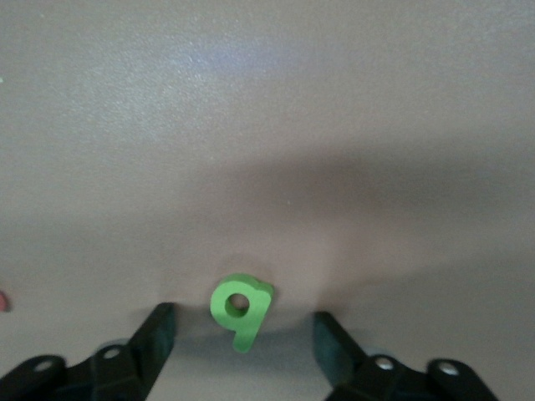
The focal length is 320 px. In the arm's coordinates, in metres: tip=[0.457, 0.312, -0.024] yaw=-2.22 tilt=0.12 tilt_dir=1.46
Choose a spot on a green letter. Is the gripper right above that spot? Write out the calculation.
Green letter: pixel (241, 308)
Where the gripper would land: (248, 319)
Offset right in the picture ≈ 0.000 m
Offset up in the picture ≈ 0.015 m
Picture right, in the arm's axes = (cos(yaw), sin(yaw)) = (cos(-2.22), sin(-2.22)) = (-0.605, -0.797)
Picture up, in the arm's axes = (-sin(yaw), cos(yaw)) = (0.797, -0.605)
Move = offset right * picture right + offset up * picture up = 0.000 * (-0.605, -0.797) + 0.015 * (0.797, -0.605) = (0.012, -0.009) m
Goal = tip + move = (0.457, 0.312) + (0.012, -0.009) = (0.469, 0.303) m
Length of the move = sqrt(0.012^2 + (-0.009)^2) = 0.015 m
Lined up (within 0.02 m)? 0.015 < 0.02, so yes
